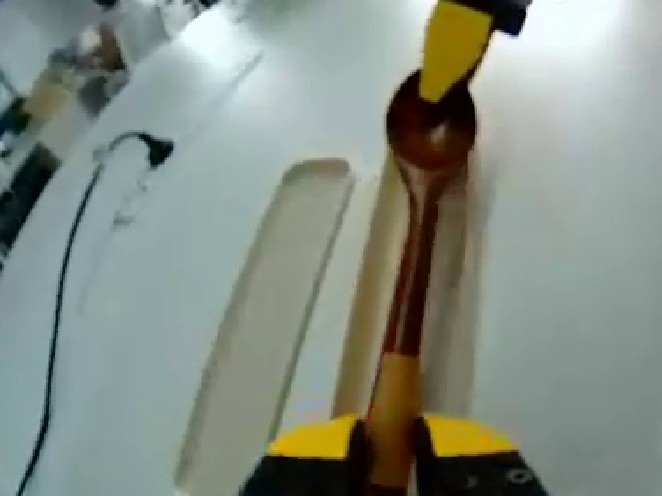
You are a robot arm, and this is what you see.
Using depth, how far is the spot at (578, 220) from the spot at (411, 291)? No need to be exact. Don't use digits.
Ten centimetres.
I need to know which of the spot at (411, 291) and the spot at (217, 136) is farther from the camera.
The spot at (217, 136).
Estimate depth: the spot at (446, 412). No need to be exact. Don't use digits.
Fourteen centimetres.
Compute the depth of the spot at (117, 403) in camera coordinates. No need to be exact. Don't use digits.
Twenty-two centimetres.
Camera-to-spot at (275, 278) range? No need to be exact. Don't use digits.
Twenty-two centimetres.
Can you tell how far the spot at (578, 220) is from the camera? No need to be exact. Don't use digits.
Sixteen centimetres.
